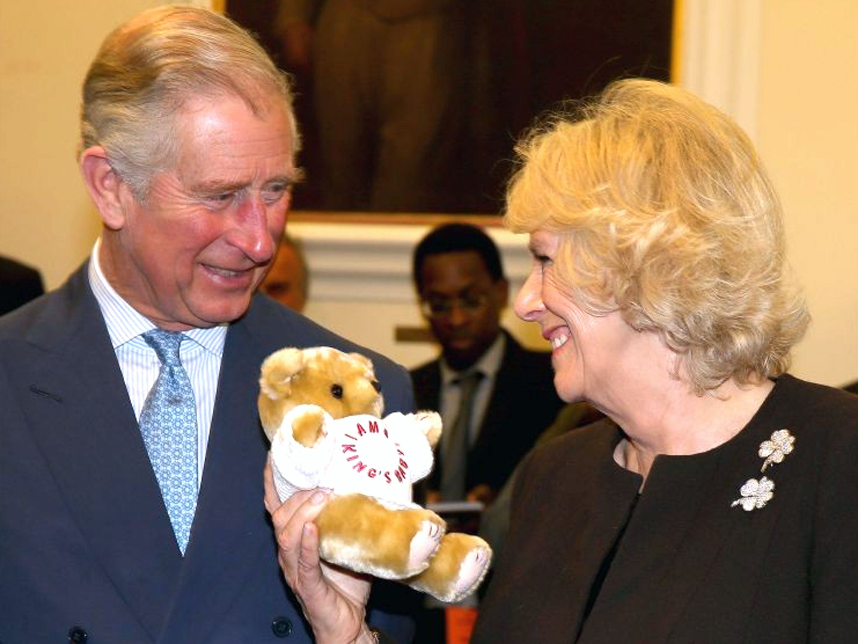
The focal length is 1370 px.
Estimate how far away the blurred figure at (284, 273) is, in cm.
513.7
